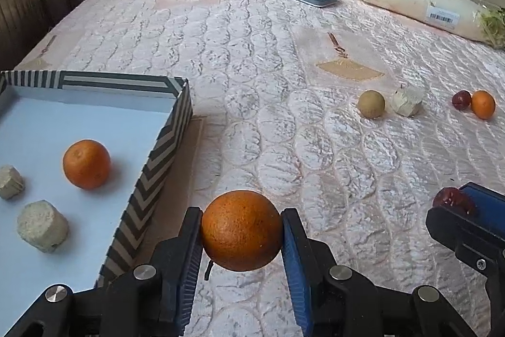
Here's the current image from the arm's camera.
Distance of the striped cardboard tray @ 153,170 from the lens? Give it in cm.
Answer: About 16.9 centimeters
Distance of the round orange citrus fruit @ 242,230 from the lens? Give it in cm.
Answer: About 10.0 centimeters
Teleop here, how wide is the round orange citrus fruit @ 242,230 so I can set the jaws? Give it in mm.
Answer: About 30 millimeters
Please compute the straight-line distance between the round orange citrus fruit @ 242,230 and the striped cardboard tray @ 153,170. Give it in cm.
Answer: About 8.8 centimeters
